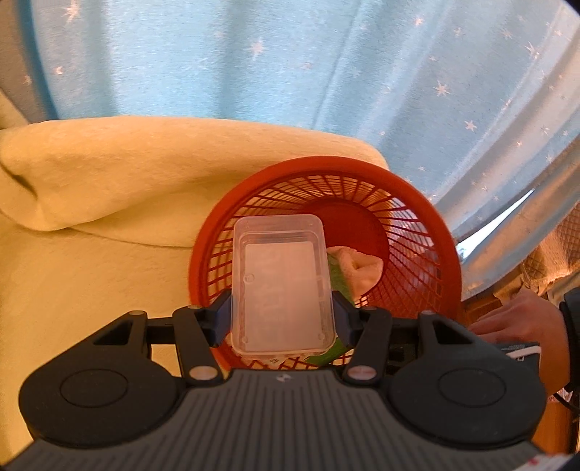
<question>Compared with the blue star-patterned curtain at [326, 73], is point [218, 50] farther from the camera? Return a boolean.</question>
<answer>false</answer>
<question>If I'm looking through this camera, how far away is the pale cloth at [358, 264]? Measure in millimeters. A rough figure will do.</question>
<answer>The camera is 329 mm from the pale cloth at [358, 264].</answer>
<question>camera to point [167, 299] distance pls
Measure in millimeters. A rough figure will do.</question>
<answer>Depth: 325 mm.</answer>
<question>In this picture, how far from the camera is point [468, 46]? Measure in millimeters. A rough figure will do.</question>
<answer>267 mm from the camera.</answer>
<question>Need depth of point [427, 101] from the camera. Measure in millimeters. A rough figure will do.</question>
<answer>385 mm, roughly.</answer>
<question>Is it point [492, 156] or point [366, 117] that's farther from the camera?</question>
<answer>I'd go with point [492, 156].</answer>
<question>camera to point [216, 316] distance pls
Measure in millimeters. A rough figure will do.</question>
<answer>About 116 mm from the camera.</answer>
